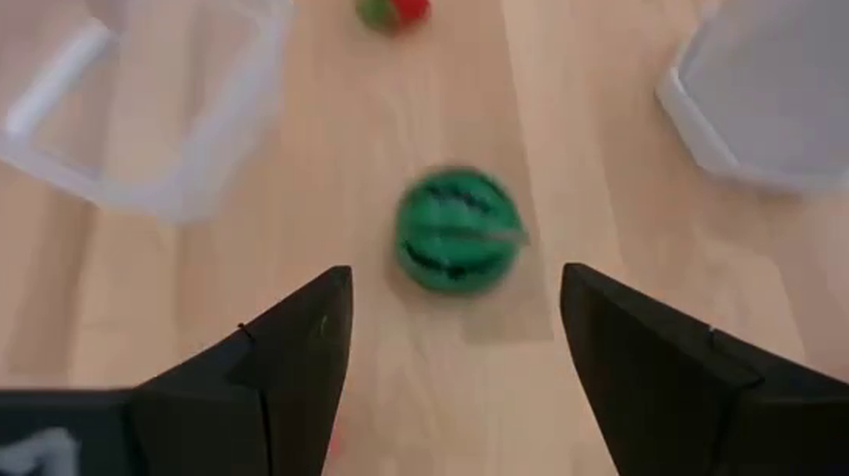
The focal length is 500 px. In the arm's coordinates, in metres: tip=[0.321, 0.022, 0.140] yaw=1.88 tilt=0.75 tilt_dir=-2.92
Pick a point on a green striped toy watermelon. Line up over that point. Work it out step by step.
Green striped toy watermelon: pixel (455, 230)
Where the gripper would land: (404, 351)
Error right in the image ≈ 0.017 m
Error up in the image ≈ 0.045 m
Image right, in the arm's axes = (cos(yaw), sin(yaw)) = (cos(1.88), sin(1.88)) = (-0.304, 0.953)
Image up, in the arm's axes = (-sin(yaw), cos(yaw)) = (-0.953, -0.304)
Move = error right · image right + error up · image up = 0.017 · (-0.304, 0.953) + 0.045 · (-0.953, -0.304) = (-0.048, 0.003) m
Goal = tip + move = (0.321, 0.022) + (-0.048, 0.003) = (0.273, 0.025) m
Length of the move = √((-0.048)² + 0.003²) = 0.048 m
Lined up before the move (within 0.02 m)? 0.048 ≥ 0.02, so no
